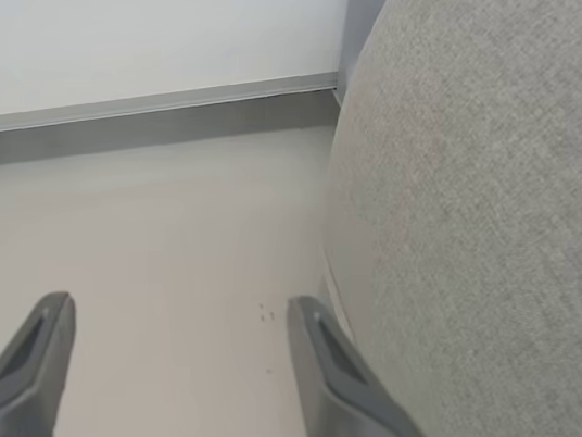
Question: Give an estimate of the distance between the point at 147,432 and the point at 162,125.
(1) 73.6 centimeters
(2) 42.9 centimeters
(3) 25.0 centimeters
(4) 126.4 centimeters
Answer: 2

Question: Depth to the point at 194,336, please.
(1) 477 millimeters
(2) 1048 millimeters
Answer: 1

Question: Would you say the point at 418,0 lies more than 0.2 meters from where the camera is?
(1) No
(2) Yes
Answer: 2

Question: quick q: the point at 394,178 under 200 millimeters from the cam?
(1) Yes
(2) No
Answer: 2

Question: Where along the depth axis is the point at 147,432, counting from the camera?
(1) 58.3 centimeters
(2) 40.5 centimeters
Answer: 2

